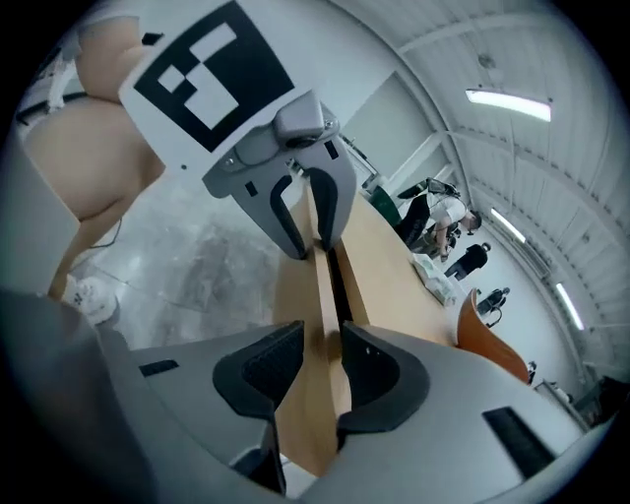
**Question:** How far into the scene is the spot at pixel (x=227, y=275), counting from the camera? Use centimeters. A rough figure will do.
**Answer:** It's roughly 51 centimeters from the lens.

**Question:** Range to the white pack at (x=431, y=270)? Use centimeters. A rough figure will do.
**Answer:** Roughly 33 centimeters from the viewpoint.

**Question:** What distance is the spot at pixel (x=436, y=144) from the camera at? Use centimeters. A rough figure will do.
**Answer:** Roughly 226 centimeters from the viewpoint.

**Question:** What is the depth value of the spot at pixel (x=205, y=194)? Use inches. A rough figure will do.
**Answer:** Its depth is about 27 inches.

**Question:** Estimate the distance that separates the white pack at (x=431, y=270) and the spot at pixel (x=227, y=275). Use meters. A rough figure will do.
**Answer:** Estimated: 0.66 meters.

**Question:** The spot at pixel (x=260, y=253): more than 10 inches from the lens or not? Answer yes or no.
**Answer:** Yes

